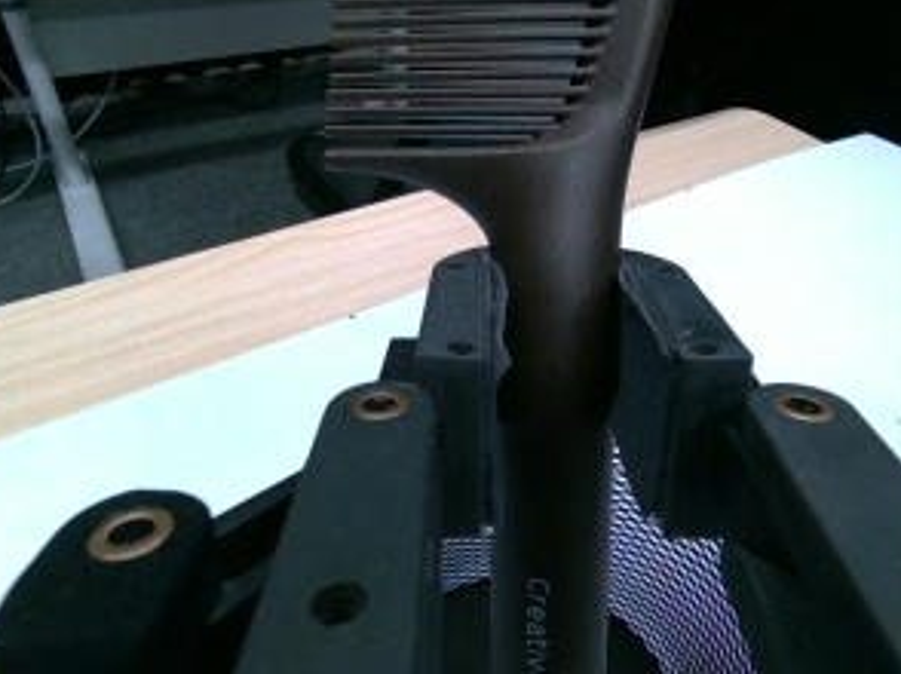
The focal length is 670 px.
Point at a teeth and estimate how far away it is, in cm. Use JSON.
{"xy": [470, 26], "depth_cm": 9.5}
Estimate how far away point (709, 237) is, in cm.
33.9
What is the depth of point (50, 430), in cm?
21.8
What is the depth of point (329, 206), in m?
0.747
